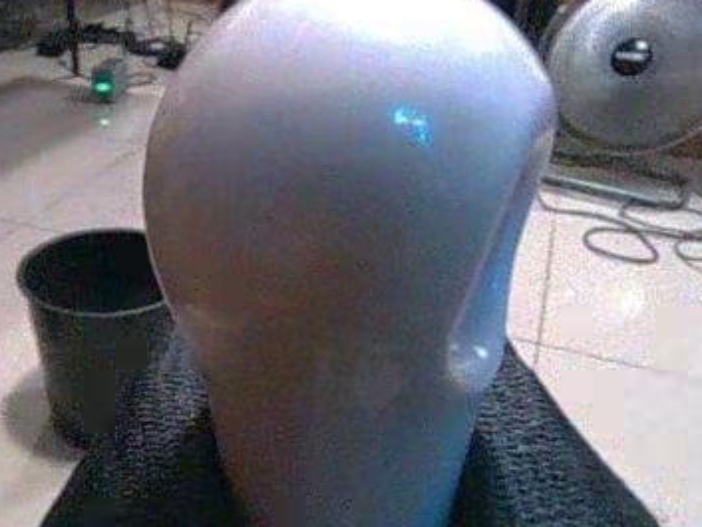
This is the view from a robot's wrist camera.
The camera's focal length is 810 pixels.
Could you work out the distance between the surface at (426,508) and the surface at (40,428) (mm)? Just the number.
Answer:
1109
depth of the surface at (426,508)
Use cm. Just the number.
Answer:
6.3
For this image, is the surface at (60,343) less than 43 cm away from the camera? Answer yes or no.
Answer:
no
